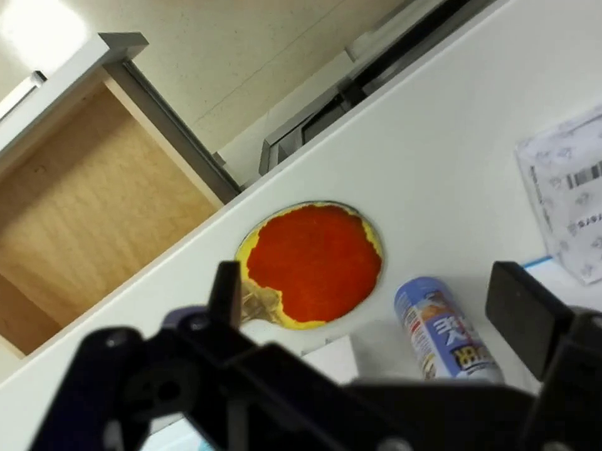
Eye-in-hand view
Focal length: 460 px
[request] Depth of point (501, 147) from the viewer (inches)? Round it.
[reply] Depth: 19 inches.
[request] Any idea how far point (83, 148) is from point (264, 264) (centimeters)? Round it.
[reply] They're about 31 centimeters apart.
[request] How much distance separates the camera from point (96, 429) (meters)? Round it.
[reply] Roughly 0.08 meters from the viewpoint.
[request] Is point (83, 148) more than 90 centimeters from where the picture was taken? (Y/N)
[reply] N
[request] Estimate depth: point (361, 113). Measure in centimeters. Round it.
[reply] Its depth is about 47 centimeters.
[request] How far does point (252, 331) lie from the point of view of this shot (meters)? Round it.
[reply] Roughly 0.58 meters from the viewpoint.
